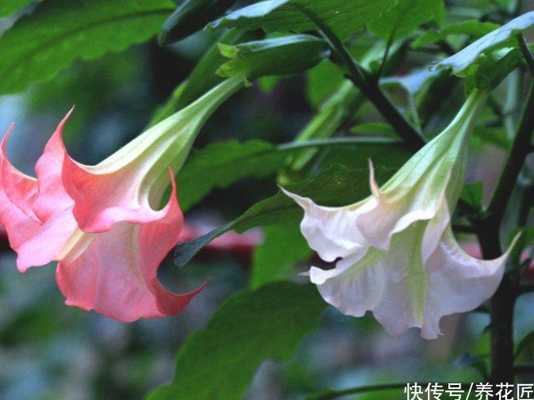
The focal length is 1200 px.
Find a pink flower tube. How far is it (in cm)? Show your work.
Location: (104, 215)
Opposite edges: (21, 270), (240, 87)
Size in the image = sqrt((240 - 21)^2 + (270 - 87)^2) = 285 px
Actual size: about 21.8 cm
Depth = focal length * actual size / size in the image = 1200 * 21.8 / 285 = 91.8 cm
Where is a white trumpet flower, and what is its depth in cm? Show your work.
Location: (404, 240)
Opposite edges: (359, 316), (485, 93)
Size in the image = sqrt((485 - 359)^2 + (316 - 93)^2) = 256 px
Actual size: about 18.6 cm
Depth = focal length * actual size / size in the image = 1200 * 18.6 / 256 = 87.2 cm
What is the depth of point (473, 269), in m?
0.84
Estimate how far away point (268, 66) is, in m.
1.01
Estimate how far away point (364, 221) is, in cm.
84.5
